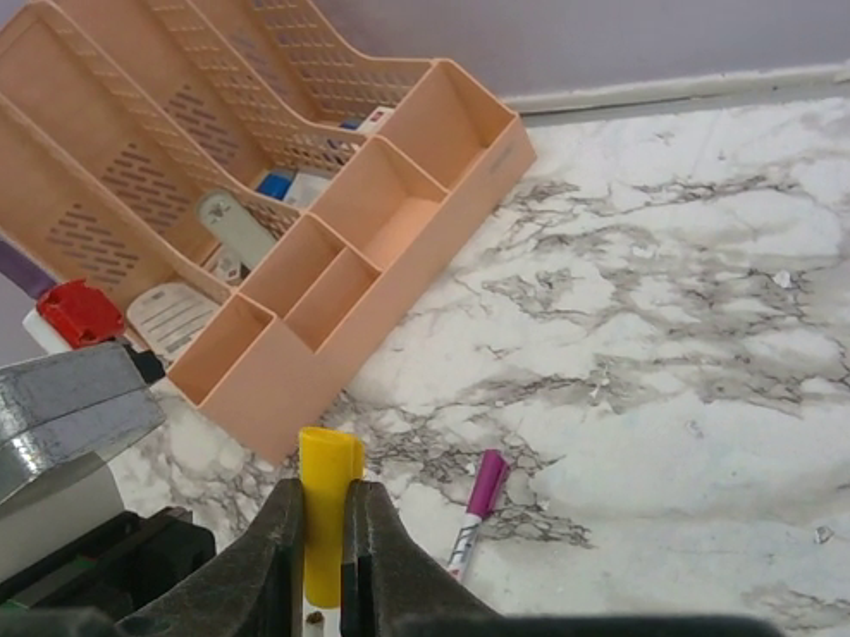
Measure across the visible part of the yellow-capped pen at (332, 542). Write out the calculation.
Actual size ~ 3.9 cm
Endpoints: (332, 431), (332, 606)
Apparent size = 606 - 431 = 175 px
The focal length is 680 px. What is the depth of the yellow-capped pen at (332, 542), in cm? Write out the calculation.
Depth = focal length * actual size / apparent size = 680 * 3.9 / 175 = 15.2 cm
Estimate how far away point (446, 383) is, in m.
0.467
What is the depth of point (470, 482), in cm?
41.4
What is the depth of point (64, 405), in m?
0.141
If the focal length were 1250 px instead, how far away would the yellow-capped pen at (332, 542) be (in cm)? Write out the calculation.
Depth = focal length * actual size / apparent size = 1250 * 3.9 / 175 = 27.9 cm
